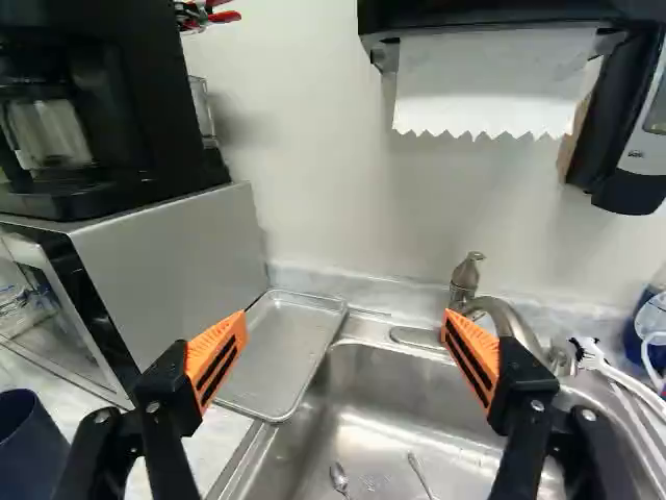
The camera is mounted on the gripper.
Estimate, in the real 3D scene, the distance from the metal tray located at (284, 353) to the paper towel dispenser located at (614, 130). about 670 millimetres
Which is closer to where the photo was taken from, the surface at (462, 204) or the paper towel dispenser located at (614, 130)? the paper towel dispenser located at (614, 130)
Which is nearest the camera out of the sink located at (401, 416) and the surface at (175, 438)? the surface at (175, 438)
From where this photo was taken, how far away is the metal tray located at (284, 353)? about 529 millimetres
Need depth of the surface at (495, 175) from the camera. about 473 millimetres
